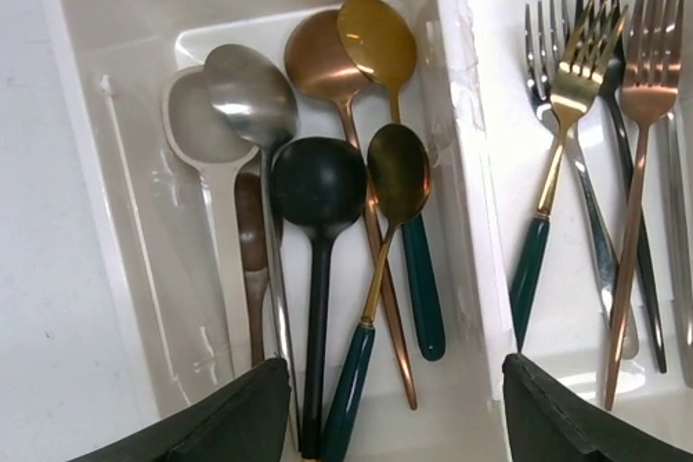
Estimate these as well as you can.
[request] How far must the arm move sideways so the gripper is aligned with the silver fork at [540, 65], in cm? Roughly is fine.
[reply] Taken left-right from the claw, the silver fork at [540, 65] is located 7 cm right.
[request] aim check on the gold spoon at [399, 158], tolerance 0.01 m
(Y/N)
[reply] N
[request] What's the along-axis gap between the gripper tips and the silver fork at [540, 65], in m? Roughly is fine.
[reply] The gripper's remaining advance to be level with the silver fork at [540, 65] is 0.19 m.
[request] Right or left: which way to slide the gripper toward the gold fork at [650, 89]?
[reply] The lateral correction needed for the gold fork at [650, 89] is to the right.
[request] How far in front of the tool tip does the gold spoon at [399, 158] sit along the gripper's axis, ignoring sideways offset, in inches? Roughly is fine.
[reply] For the fingertips to be even with the gold spoon at [399, 158], the arm must advance 5 in.
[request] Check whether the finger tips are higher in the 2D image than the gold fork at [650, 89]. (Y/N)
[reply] N.
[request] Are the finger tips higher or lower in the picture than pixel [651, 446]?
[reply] In the picture, the finger tips appear higher than pixel [651, 446].
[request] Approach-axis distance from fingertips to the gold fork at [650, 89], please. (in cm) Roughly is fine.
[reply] The gold fork at [650, 89] lies ahead of the gripper tips, along the gripper axis, by 18 cm.
